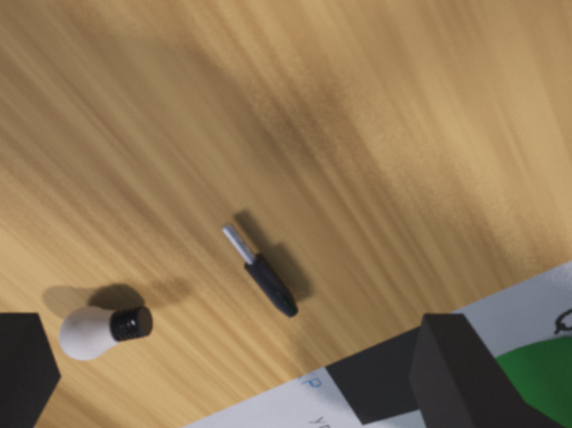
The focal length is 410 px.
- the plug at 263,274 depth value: 15 centimeters.
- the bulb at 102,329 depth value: 15 centimeters.
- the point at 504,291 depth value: 16 centimeters.
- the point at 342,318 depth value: 17 centimeters.
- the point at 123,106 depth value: 12 centimeters.
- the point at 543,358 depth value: 17 centimeters.
